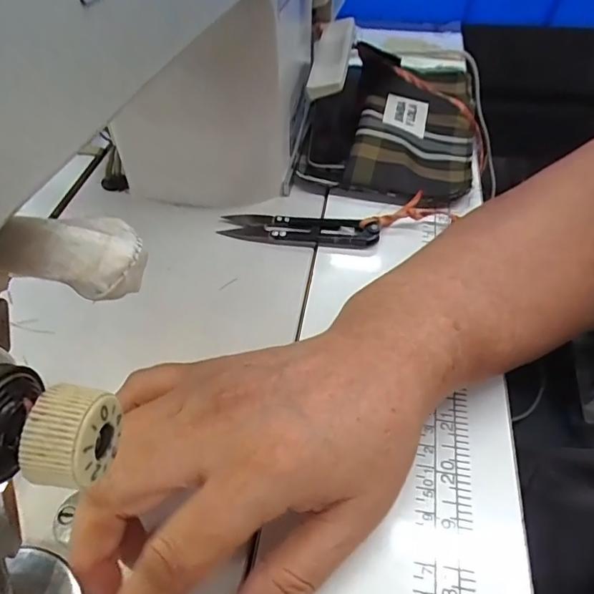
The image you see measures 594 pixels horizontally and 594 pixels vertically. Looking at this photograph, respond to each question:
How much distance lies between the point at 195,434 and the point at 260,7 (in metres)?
0.217

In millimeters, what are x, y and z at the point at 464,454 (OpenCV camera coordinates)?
(75, 70, 221)

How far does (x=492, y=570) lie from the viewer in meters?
0.191

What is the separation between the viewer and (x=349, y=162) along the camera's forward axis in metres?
0.354

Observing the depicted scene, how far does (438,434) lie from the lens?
0.744 feet

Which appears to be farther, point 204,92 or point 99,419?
point 204,92

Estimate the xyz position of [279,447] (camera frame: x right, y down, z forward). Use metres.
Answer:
(-0.006, 0.050, 0.162)

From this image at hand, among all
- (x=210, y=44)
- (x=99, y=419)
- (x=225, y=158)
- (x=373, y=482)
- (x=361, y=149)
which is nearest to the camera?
(x=99, y=419)

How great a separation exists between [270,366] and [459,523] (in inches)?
3.98

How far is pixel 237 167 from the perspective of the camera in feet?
1.077

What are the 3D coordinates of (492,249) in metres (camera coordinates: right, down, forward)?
(0.095, -0.023, 0.238)

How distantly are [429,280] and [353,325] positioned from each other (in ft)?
0.137

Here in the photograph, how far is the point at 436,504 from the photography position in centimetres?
20.7

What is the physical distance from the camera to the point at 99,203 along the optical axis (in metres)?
0.350

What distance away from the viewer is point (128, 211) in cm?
34.2

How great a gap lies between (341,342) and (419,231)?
146mm

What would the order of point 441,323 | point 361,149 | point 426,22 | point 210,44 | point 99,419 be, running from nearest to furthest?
1. point 99,419
2. point 441,323
3. point 210,44
4. point 361,149
5. point 426,22

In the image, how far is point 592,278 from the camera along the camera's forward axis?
0.245 metres

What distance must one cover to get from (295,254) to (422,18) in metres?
0.388

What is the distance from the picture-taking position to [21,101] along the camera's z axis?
0.508 metres

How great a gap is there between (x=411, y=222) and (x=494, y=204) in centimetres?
5.4

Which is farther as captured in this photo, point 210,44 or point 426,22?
point 426,22

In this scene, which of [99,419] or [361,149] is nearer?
[99,419]
